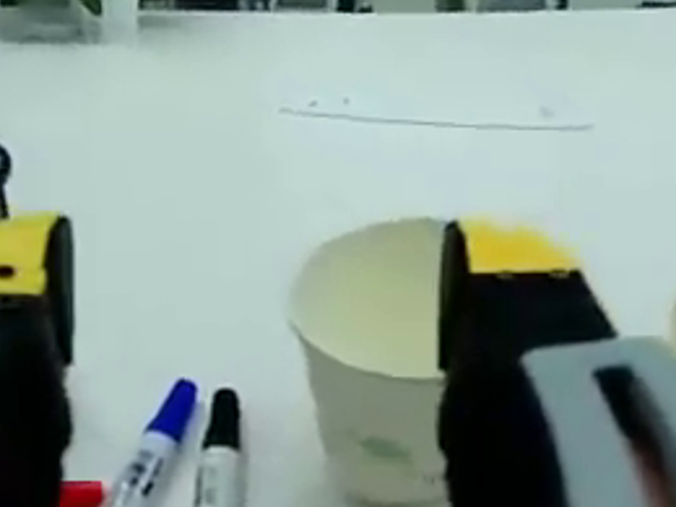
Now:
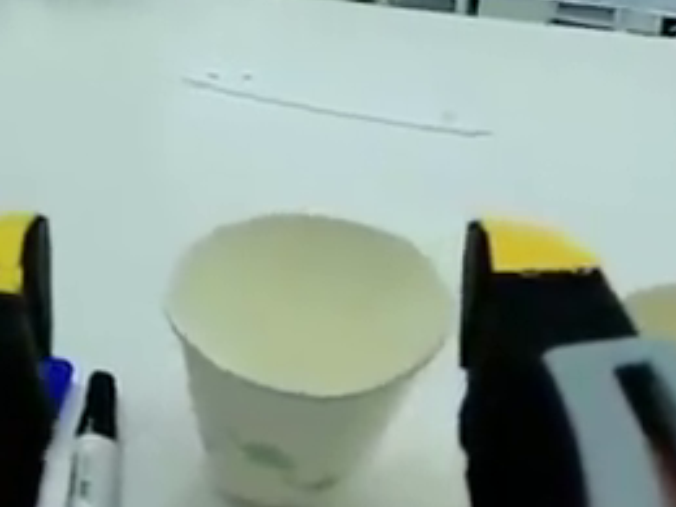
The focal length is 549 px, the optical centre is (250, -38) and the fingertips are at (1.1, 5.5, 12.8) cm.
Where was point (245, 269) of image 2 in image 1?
[362, 278]
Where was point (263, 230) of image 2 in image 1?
[373, 238]
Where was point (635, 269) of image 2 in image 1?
out of view
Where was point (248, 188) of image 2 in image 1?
[355, 203]
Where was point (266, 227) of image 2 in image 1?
[375, 235]
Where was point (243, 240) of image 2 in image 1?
[354, 250]
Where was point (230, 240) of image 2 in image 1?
[342, 251]
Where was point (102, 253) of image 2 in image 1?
[221, 280]
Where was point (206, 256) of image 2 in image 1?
[322, 269]
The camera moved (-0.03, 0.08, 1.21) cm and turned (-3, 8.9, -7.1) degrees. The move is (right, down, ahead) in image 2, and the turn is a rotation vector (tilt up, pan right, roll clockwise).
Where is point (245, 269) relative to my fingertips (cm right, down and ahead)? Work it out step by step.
Same point in image 1: (362, 278)
Lens distortion: too large to triangulate
Depth ≈ 13.4 cm
Right of the camera ≈ -0.1 cm
Down from the camera ≈ 8.4 cm
Offset = (right, down, depth) − fingertips = (-0.1, 8.4, 13.4) − (1.1, 5.5, 12.8) = (-1.2, 2.9, 0.6) cm
Would closing now pinch that exact spot? no
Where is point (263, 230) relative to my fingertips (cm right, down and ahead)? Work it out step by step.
Same point in image 1: (373, 238)
Lens distortion: too large to triangulate
Depth ≈ 14.8 cm
Right of the camera ≈ 0.4 cm
Down from the camera ≈ 7.9 cm
Offset = (right, down, depth) − fingertips = (0.4, 7.9, 14.8) − (1.1, 5.5, 12.8) = (-0.7, 2.4, 2.0) cm
Would closing now pinch that exact spot? no
